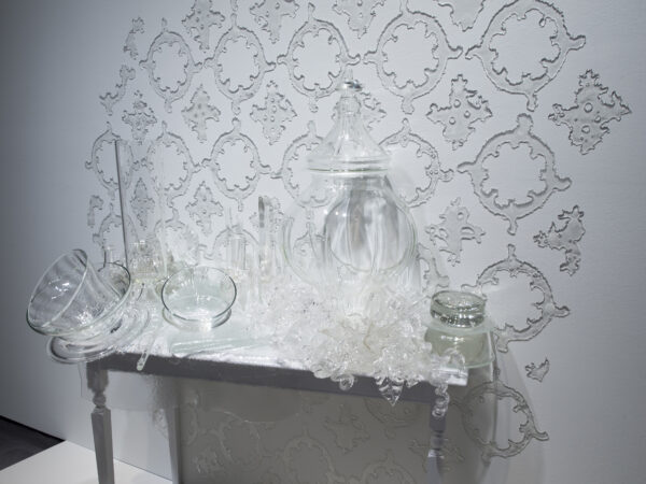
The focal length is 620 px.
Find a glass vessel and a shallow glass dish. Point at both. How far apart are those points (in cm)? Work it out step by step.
Glass vessel: pixel (349, 214), depth ≈ 160.1 cm
Shallow glass dish: pixel (198, 298), depth ≈ 172.0 cm
Difference in the image plane ≈ 47.3 cm
Depth difference = 172.0 - 160.1 = 11.9 cm
Total distance = √(difference in the image plane² + depth difference²) = √(47.3² + 11.9²) = 48.8 cm
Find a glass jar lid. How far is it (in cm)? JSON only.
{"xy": [349, 139], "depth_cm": 157.3}
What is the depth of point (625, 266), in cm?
150.5
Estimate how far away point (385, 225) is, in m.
1.60
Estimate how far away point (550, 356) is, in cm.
161.1
